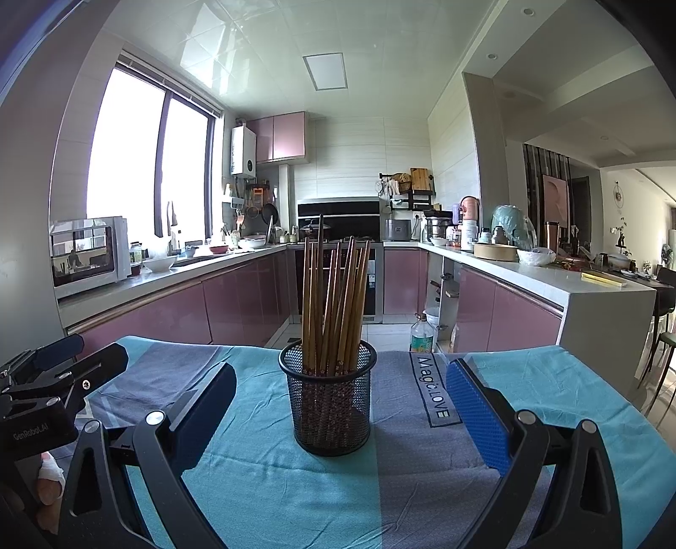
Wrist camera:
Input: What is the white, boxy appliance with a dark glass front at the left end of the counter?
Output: A microwave oven
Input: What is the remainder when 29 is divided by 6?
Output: Five
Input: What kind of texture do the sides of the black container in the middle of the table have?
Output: A fine mesh
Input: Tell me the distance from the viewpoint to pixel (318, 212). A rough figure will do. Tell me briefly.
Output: Somewhere near 268 centimeters.
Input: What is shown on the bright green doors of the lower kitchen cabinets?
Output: The cabinet doors are pinkish-purple, not green
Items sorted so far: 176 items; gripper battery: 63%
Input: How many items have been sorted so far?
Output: So far, 176 items have been sorted.
